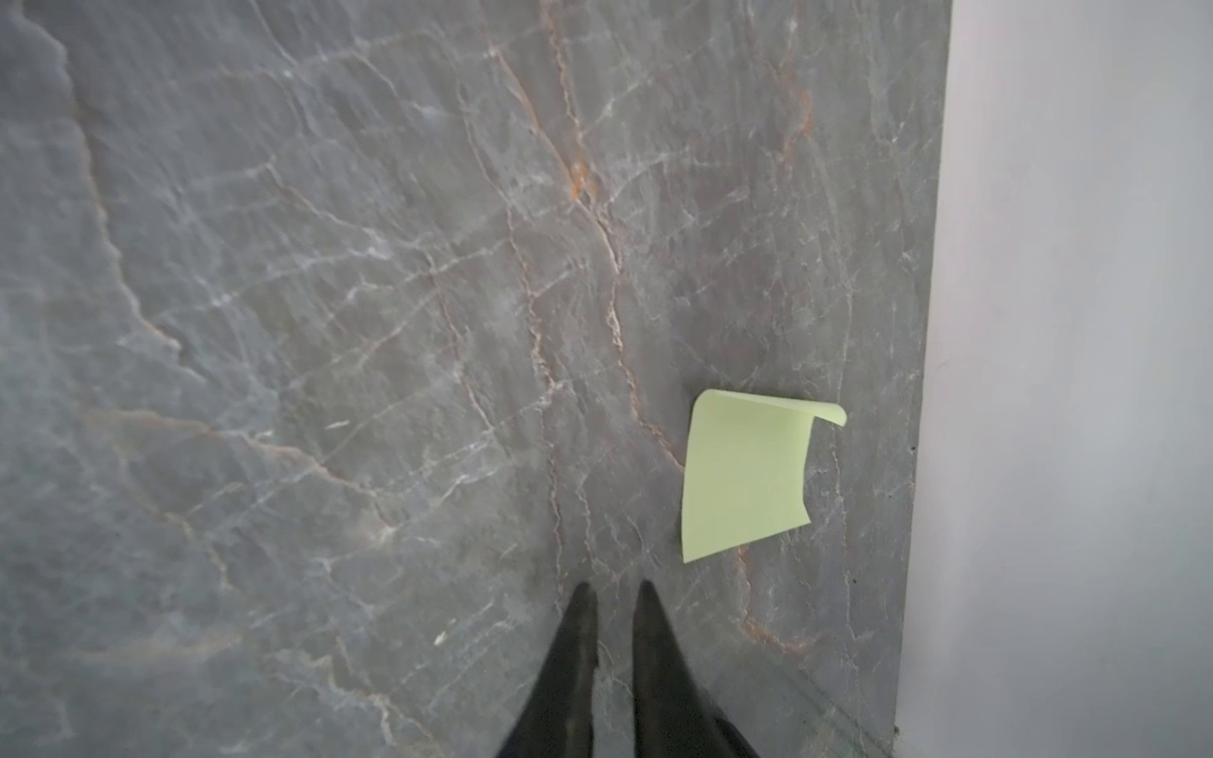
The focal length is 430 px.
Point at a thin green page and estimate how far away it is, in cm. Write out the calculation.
Location: (747, 446)
Edges: (754, 540), (771, 397)
Apparent span = sqrt((771 - 754)^2 + (540 - 397)^2) = 144 px
Real span ≈ 6.3 cm
Distance = focal length * real span / apparent span = 430 * 6.3 / 144 = 18.8 cm
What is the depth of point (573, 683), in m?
0.066
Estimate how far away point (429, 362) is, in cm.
11.2
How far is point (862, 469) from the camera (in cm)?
23.3
